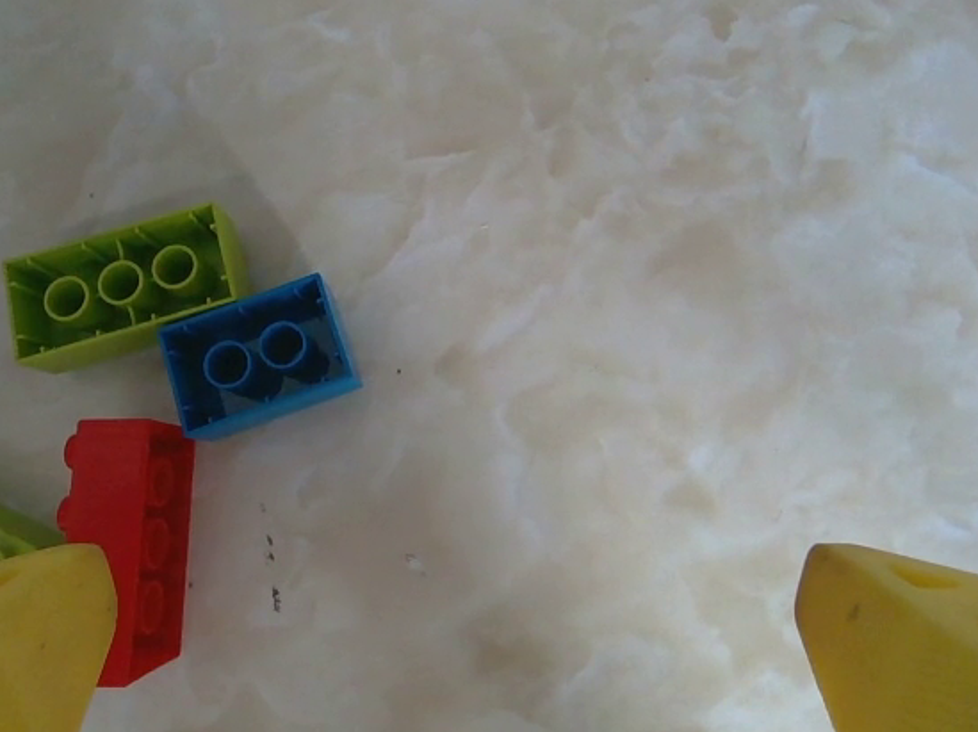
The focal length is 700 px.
Suppose the wrist-camera picture is spun 180 degrees. Of the red lego near <125, 504> or the blue lego near <260, 358>, which ends up closer to the image's bottom?
Answer:
the blue lego
For a grab at the centre of this view, which way should the robot correct to get the red lego near <125, 504>, right or left?
Answer:
left
Suppose the image is cut in two down the middle and only the left piece is saved. Is the blue lego near <260, 358> in the saved piece?
Answer:
yes
Reading the photo row by row from the top, which of the red lego near <125, 504> or the blue lego near <260, 358> would you reach first?
Answer:
the blue lego
